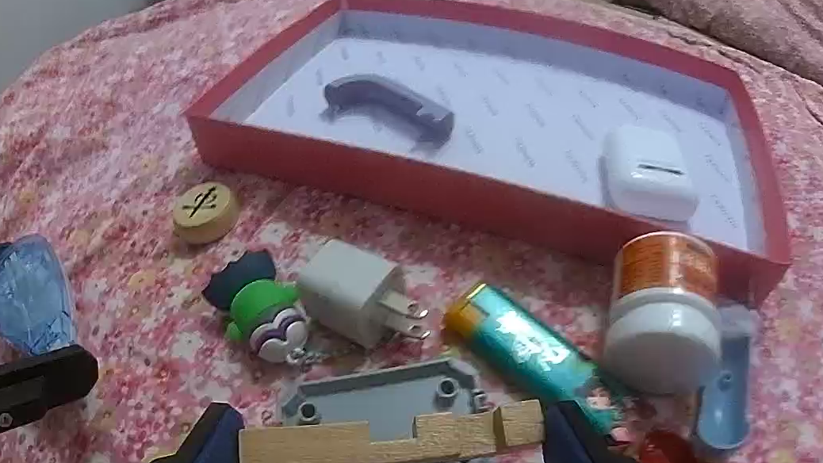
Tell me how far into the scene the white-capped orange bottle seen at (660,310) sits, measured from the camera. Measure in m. 0.134
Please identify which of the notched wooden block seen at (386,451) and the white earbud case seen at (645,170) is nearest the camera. notched wooden block
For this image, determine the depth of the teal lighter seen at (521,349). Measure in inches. 6.2
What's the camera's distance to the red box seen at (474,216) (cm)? 19.4
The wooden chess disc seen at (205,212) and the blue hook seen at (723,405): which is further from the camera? wooden chess disc
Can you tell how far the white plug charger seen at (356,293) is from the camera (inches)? 6.2
